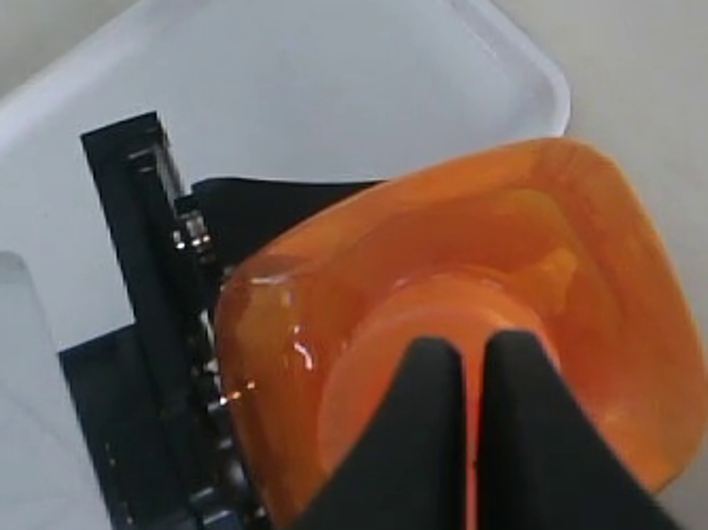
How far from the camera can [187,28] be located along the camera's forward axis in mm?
460

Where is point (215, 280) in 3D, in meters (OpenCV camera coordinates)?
(-0.028, 0.003, 0.221)

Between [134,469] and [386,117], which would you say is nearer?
[134,469]

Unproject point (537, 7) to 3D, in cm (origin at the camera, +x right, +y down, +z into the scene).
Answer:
(7.4, -10.5, 41.4)

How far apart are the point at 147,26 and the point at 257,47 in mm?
55

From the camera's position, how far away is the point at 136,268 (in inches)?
8.89

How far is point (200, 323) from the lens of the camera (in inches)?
8.64

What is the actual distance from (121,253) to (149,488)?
0.158 ft

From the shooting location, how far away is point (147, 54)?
1.516ft

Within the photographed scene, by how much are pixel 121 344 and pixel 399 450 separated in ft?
0.464

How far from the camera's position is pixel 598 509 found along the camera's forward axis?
8.4 centimetres

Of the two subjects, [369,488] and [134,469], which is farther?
[134,469]

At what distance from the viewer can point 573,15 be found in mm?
408

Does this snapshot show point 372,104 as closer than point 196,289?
No

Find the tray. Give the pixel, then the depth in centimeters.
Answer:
(308, 41), 44.0 centimeters

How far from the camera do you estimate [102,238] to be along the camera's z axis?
43.8 cm

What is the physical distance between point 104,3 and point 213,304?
30.0 centimetres

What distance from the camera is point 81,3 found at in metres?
0.481
